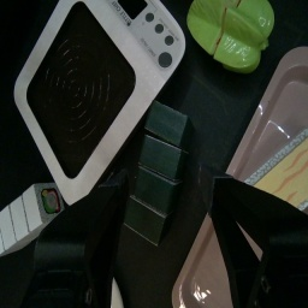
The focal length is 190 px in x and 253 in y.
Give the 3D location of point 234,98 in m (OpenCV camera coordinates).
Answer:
(0.080, -0.043, 0.187)

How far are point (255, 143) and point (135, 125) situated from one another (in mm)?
114

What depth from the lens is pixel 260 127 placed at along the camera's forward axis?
17.0 centimetres

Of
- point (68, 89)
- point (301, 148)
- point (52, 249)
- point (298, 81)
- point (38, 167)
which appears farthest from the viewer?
point (38, 167)

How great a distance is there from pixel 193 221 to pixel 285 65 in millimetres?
137

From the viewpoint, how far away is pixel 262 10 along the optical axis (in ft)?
0.48

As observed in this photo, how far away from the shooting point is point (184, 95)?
0.21m

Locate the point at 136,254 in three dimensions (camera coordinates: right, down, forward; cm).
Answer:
(-2.0, 8.7, 22.0)

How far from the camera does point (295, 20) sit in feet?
0.56

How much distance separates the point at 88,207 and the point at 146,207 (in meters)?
0.08

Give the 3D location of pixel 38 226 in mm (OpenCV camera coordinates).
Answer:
(-140, 66, 229)

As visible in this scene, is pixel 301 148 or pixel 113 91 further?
pixel 113 91

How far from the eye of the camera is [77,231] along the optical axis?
0.08 meters

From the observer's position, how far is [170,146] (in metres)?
0.17

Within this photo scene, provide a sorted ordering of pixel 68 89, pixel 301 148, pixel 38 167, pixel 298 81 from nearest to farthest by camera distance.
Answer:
pixel 301 148 → pixel 298 81 → pixel 68 89 → pixel 38 167

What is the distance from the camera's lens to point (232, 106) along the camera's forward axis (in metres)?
0.19

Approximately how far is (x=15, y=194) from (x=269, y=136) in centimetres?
34.4

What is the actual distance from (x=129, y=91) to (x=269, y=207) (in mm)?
145

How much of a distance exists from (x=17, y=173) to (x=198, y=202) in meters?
0.27

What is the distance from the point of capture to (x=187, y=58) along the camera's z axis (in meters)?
0.20

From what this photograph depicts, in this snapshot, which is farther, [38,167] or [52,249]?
[38,167]

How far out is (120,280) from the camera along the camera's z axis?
0.744 ft
